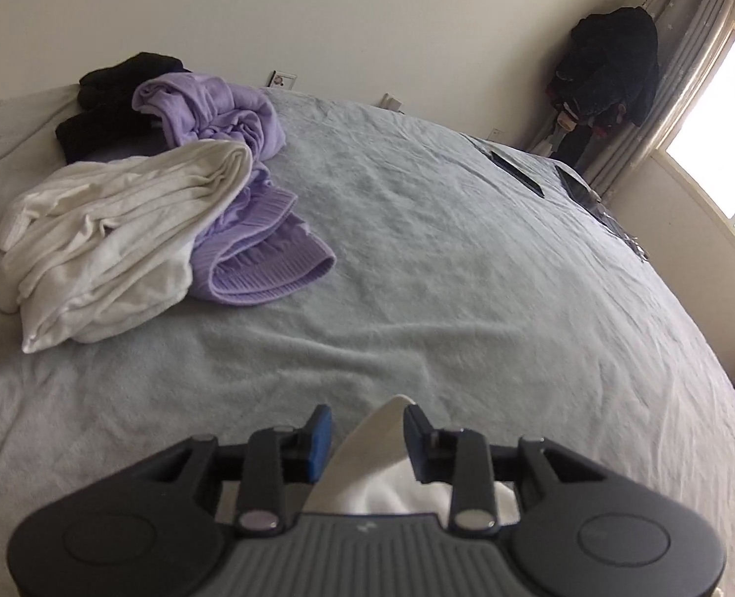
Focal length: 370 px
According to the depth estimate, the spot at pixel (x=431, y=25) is 114.2 cm from the camera.
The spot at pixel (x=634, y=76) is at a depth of 134.9 cm.
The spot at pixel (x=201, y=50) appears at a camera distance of 82.1 cm.
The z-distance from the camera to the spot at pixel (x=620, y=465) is 25.9 cm.
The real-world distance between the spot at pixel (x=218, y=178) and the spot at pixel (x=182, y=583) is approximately 21.1 cm.
